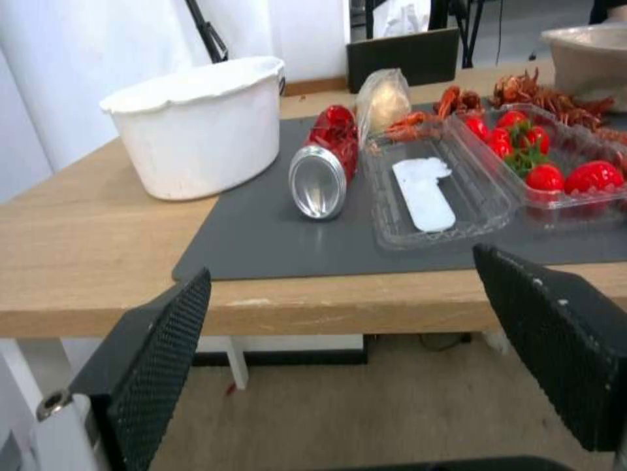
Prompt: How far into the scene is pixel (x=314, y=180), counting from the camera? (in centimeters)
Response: 29.7 cm

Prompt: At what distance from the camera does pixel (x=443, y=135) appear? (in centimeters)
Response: 39.6 cm

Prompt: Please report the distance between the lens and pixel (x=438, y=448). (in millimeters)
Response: 902 mm

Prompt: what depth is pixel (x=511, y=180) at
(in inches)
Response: 10.3 in

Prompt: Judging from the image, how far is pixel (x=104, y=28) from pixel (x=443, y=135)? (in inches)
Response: 35.4 in

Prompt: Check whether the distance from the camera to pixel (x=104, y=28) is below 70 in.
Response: Yes

